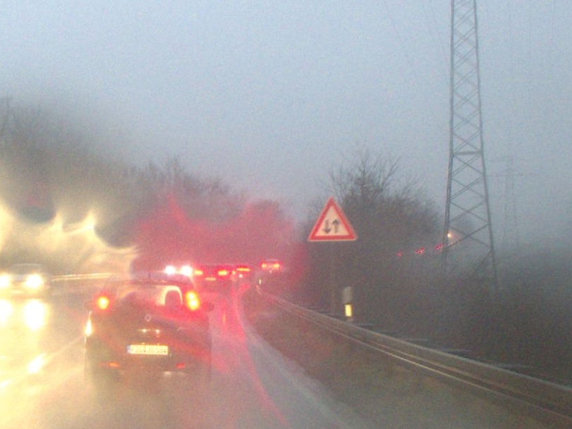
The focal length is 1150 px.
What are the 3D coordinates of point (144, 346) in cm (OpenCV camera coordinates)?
(-168, 150, 1360)

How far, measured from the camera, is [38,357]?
13.3 metres

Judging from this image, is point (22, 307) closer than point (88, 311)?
No

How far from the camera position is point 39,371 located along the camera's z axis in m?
13.5

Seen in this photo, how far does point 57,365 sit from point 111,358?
2.14 ft

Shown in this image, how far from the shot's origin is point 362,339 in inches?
720

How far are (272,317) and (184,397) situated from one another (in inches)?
264

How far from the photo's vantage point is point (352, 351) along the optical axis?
1817 centimetres

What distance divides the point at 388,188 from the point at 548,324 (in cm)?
433

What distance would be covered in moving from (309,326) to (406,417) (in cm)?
882

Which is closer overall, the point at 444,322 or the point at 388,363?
the point at 388,363

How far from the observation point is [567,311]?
55.1ft

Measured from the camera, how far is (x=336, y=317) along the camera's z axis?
18.2 metres

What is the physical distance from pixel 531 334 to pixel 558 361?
9.92 feet

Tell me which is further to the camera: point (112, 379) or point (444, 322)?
point (444, 322)

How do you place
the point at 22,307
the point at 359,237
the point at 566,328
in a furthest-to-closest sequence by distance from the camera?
the point at 22,307 > the point at 359,237 > the point at 566,328

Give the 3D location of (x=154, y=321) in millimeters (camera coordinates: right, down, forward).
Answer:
(-1579, 1217, 13658)

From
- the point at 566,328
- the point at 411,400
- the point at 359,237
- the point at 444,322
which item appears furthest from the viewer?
the point at 444,322

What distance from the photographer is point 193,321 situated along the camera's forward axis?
44.9ft

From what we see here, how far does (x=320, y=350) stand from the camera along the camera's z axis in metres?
18.3

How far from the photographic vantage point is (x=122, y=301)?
13596 millimetres

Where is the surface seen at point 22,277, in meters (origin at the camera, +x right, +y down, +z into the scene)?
(-11.43, 2.59, 48.98)

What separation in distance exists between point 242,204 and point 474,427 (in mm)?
10200
